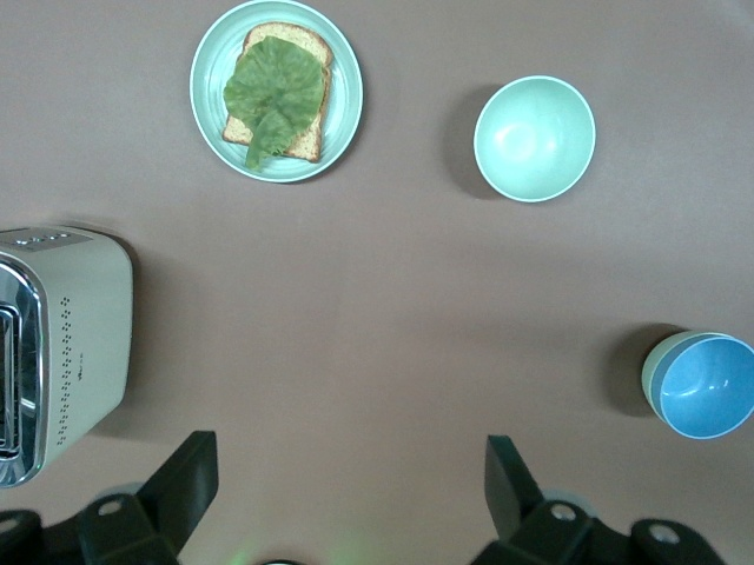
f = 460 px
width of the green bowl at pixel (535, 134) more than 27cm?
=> No
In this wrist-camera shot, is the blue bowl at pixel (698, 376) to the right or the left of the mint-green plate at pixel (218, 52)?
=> right
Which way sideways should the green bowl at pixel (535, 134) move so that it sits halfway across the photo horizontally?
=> left
